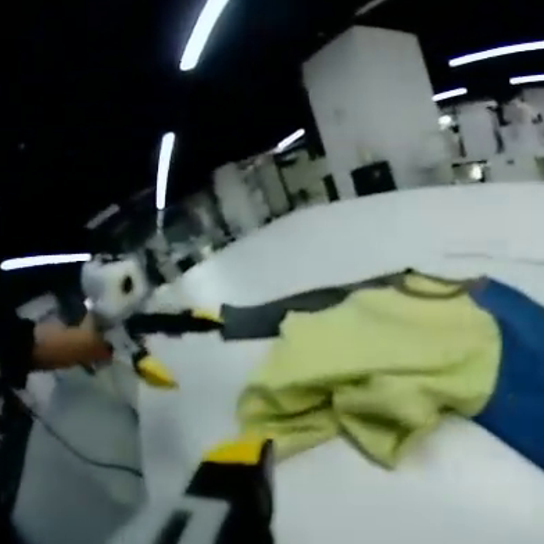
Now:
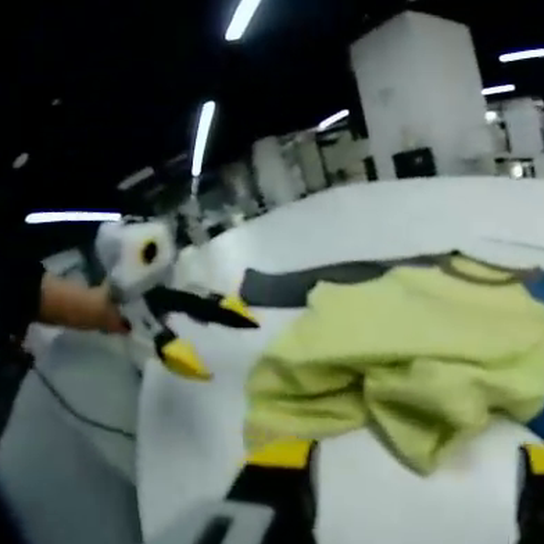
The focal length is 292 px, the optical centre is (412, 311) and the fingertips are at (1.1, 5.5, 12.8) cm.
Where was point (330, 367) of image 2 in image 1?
[305, 388]
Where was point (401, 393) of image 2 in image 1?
[364, 404]
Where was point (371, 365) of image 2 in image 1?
[338, 383]
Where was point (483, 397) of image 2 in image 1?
[431, 400]
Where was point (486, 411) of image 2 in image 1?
[435, 412]
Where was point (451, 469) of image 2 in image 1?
[412, 463]
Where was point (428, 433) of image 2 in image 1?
[388, 435]
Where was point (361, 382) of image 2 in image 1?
[331, 398]
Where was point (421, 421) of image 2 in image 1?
[382, 425]
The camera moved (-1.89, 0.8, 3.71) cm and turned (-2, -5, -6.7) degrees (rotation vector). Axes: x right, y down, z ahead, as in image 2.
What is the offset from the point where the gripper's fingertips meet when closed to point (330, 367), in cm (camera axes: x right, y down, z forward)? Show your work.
Match in image 1: (305, 388)
Lens distortion: small
With the camera's turn undone = (305, 388) rotated by (2, 5, 6.7) degrees = (326, 364)
Disparity in x = 326 - 330 = -4 px, too small to triangulate
Depth by eye ≈ 20.0 cm
Right of the camera ≈ -5.8 cm
Down from the camera ≈ 4.0 cm
Offset = (right, down, depth) - fingertips = (-5.8, 4.0, 20.0) - (1.1, 5.5, 12.8) = (-6.9, -1.5, 7.2) cm
Between the fingers? no
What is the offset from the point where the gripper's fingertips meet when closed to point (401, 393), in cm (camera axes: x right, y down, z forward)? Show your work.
Match in image 1: (364, 404)
Lens distortion: too large to triangulate
Depth by eye ≈ 17.2 cm
Right of the camera ≈ -0.6 cm
Down from the camera ≈ 5.0 cm
Offset = (right, down, depth) - fingertips = (-0.6, 5.0, 17.2) - (1.1, 5.5, 12.8) = (-1.7, -0.5, 4.4) cm
Between the fingers? no
